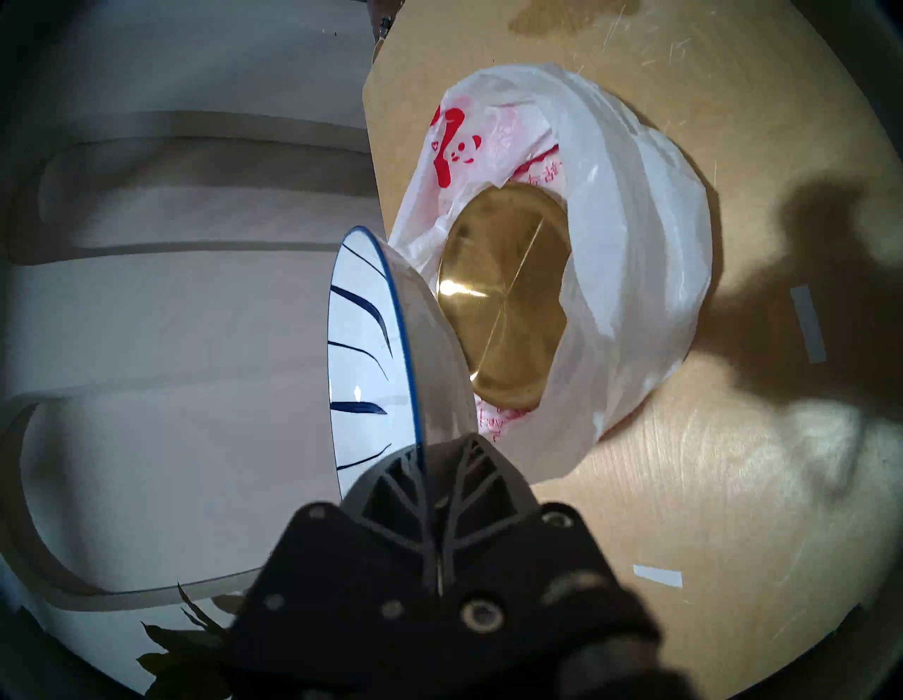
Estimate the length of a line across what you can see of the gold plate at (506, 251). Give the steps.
True size ≈ 22.1 cm
Edges: (495, 405), (509, 182)
Apparent size = sqrt((509 - 495)^2 + (405 - 182)^2) = 223 px
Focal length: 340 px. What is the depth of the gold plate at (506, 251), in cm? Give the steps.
Distance from the camera = focal length * true size / apparent size = 340 * 22.1 / 223 = 33.7 cm
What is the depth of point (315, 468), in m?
1.468
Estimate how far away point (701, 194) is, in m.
0.159
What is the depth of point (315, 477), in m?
1.459
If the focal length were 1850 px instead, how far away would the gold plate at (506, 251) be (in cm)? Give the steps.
Distance from the camera = focal length * true size / apparent size = 1850 * 22.1 / 223 = 183.3 cm
